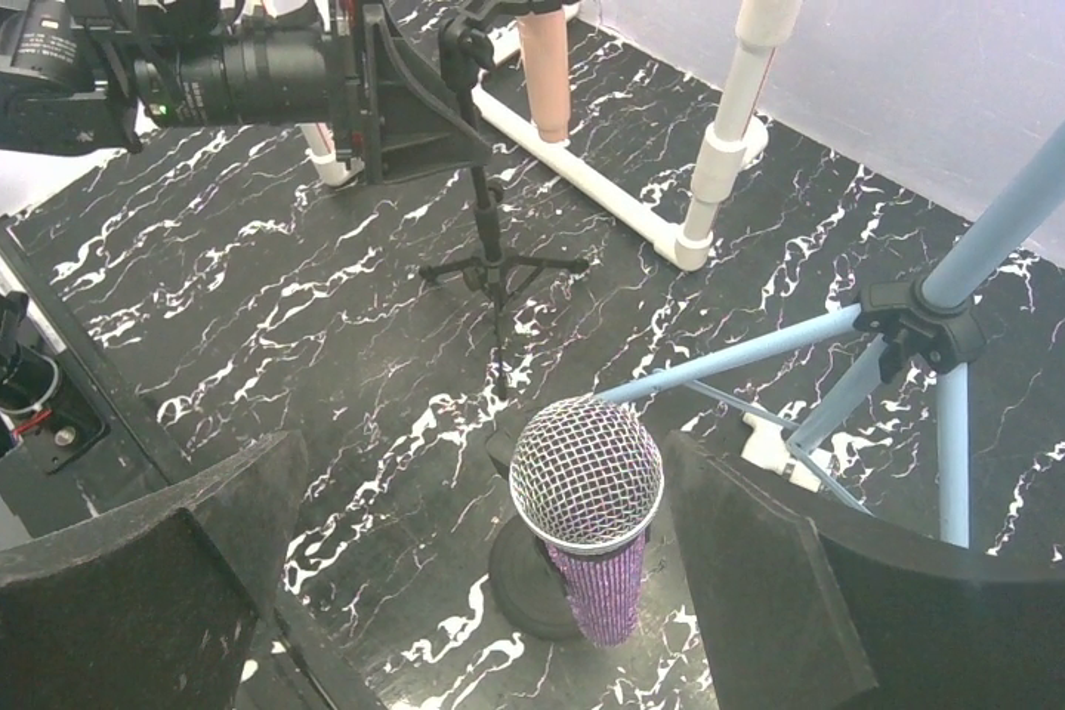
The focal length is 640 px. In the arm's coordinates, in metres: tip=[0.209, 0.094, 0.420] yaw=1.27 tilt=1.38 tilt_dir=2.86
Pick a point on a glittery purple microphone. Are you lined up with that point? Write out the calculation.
Glittery purple microphone: at (585, 466)
Going straight down, the gripper lands at: (538, 631)
Offset right in the picture ~ 0.025 m
Offset up in the picture ~ 0.009 m
Picture right, in the arm's axes = (cos(yaw), sin(yaw)) = (cos(1.27), sin(1.27)) = (0.296, 0.955)
Picture up, in the arm's axes = (-sin(yaw), cos(yaw)) = (-0.955, 0.296)
Move = offset right * picture right + offset up * picture up = 0.025 * (0.296, 0.955) + 0.009 * (-0.955, 0.296) = (-0.001, 0.027) m
New position = tip + move = (0.209, 0.094) + (-0.001, 0.027) = (0.208, 0.121) m
Distance to move = sqrt((-0.001)**2 + 0.027**2) = 0.027 m
Lined up (within 0.02 m)? 0.027 >= 0.02, so no
